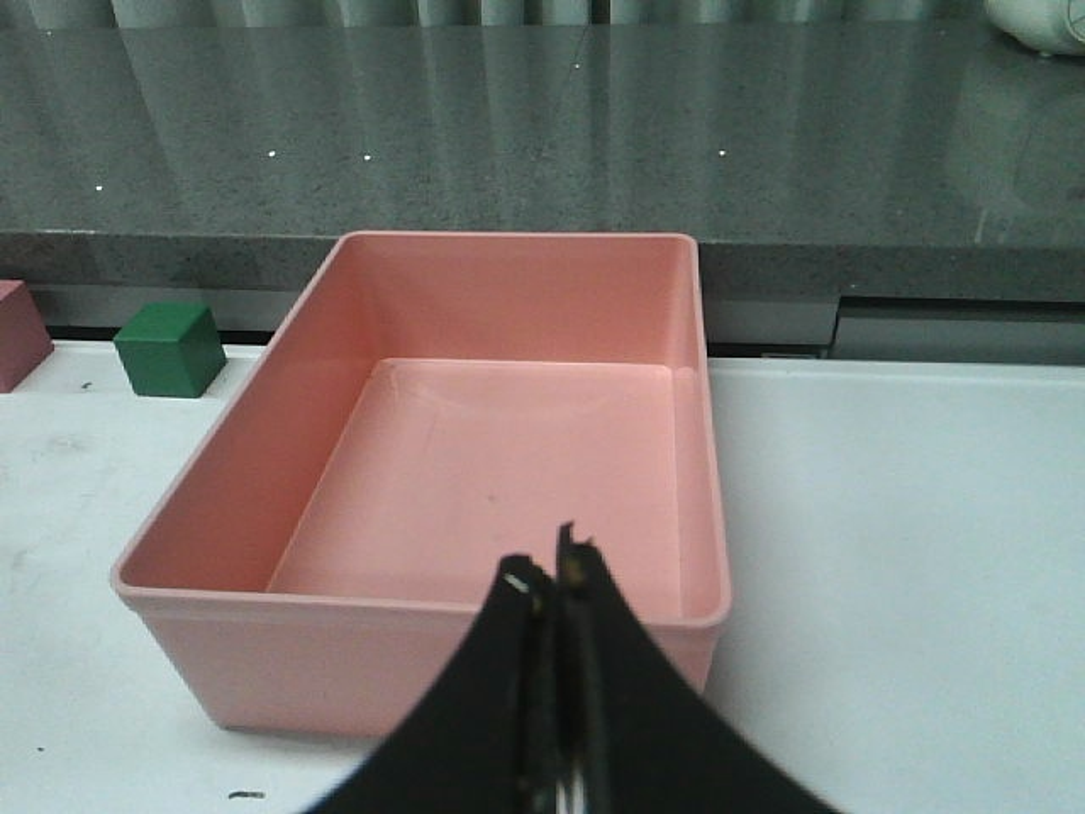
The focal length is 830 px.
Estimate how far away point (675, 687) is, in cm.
7.9
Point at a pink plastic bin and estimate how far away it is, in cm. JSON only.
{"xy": [461, 394], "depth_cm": 58.1}
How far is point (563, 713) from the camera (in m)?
0.100
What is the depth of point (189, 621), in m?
0.330
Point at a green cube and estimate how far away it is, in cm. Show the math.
Position in the image: (166, 346)
Edge pixels: (169, 302), (169, 395)
Apparent size = 395 − 302 = 93 px
True size ≈ 6.7 cm
Distance from the camera = focal length × true size ÷ apparent size = 830 × 6.7 ÷ 93 = 59.8 cm
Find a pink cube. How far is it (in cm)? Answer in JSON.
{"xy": [36, 346], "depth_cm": 63.6}
